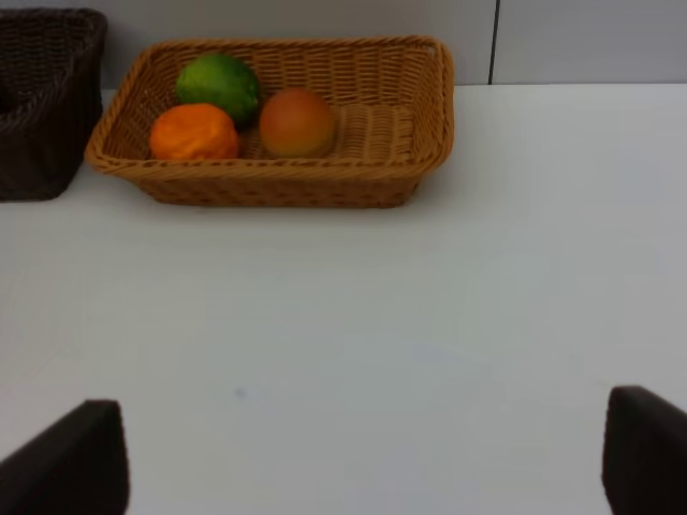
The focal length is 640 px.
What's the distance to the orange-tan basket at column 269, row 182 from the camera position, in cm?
Roughly 51.8 cm.
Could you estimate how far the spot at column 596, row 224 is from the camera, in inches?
Roughly 20.3 in.
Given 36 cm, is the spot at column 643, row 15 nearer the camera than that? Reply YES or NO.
NO.
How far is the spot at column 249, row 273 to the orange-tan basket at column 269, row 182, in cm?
Roughly 7.4 cm.
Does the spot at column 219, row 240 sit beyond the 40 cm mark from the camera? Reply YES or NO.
YES.
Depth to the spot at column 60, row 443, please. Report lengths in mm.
Roughly 98 mm.
